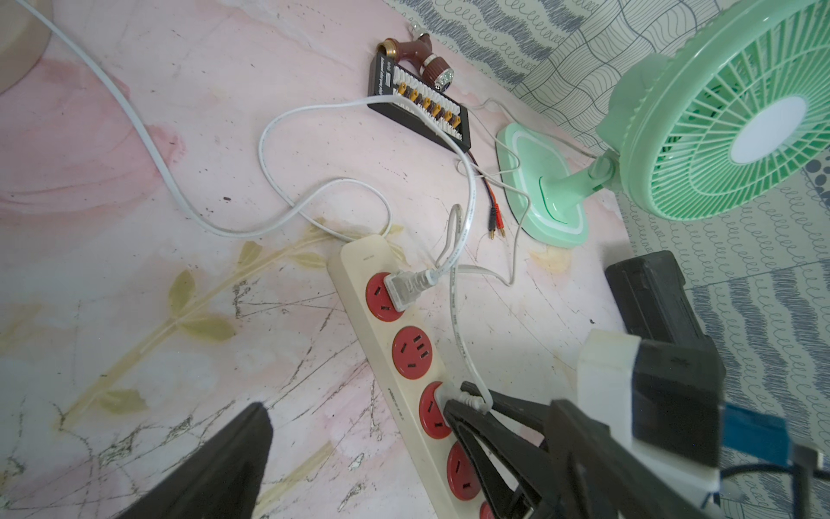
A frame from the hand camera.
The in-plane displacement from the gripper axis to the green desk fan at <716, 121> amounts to 28.2 centimeters to the right and 6.8 centimeters up.
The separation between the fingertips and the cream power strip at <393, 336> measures 13.0 centimeters.
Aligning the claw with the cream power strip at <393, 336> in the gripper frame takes 1.2 centimeters to the left and 6.7 centimeters down.
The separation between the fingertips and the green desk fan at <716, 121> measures 36.8 centimeters.
